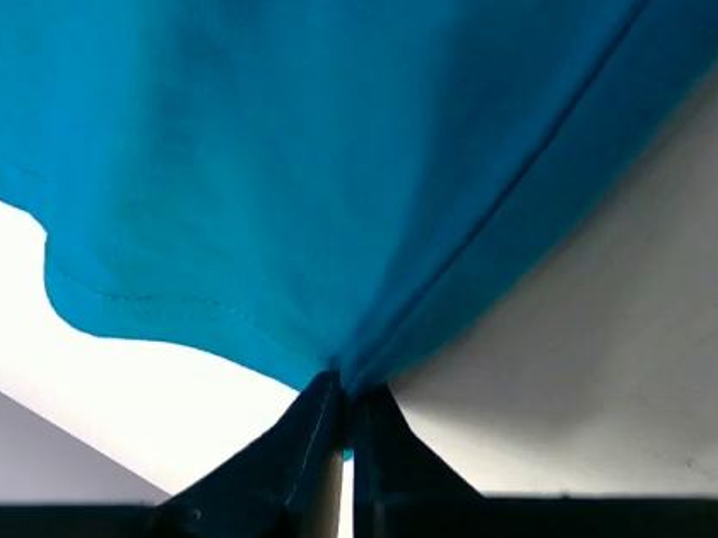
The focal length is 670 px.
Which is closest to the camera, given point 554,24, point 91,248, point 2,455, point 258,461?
point 554,24

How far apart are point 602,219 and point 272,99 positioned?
48mm

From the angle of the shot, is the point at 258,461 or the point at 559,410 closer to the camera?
the point at 258,461

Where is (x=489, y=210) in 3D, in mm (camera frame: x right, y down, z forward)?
(18, -8, 90)

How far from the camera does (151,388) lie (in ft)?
0.76

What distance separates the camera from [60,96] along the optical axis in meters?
0.12

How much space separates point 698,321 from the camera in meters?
0.09

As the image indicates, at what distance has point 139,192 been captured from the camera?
12.5 centimetres

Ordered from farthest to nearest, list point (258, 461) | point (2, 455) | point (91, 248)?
1. point (2, 455)
2. point (91, 248)
3. point (258, 461)

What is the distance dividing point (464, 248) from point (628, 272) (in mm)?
23

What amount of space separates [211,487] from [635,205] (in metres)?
0.06

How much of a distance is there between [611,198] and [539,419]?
5.6 centimetres

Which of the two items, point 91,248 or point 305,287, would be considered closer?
point 305,287

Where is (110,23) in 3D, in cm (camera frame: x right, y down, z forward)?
(-3.6, -3.6, 10.0)

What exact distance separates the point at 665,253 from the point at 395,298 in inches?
1.76

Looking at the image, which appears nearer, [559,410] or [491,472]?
[559,410]

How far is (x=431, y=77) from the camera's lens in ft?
0.27

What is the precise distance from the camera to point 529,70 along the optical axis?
0.07m

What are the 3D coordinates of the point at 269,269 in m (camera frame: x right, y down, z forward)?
(-0.017, 0.000, 0.126)

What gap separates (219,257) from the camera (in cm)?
13.2

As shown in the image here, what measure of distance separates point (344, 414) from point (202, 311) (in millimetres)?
51

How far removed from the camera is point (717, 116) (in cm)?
6.7

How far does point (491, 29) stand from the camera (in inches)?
2.88
